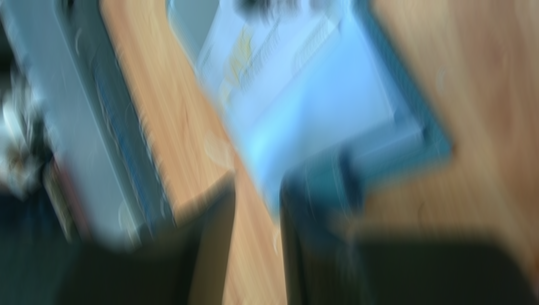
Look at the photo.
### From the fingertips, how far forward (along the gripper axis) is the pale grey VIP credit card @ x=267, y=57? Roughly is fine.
36 millimetres

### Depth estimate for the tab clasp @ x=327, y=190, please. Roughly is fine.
116 millimetres

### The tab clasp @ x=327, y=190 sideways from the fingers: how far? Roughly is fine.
32 millimetres right

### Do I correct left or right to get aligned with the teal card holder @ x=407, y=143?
right

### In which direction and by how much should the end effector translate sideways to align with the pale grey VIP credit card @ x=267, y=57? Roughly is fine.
6 millimetres right

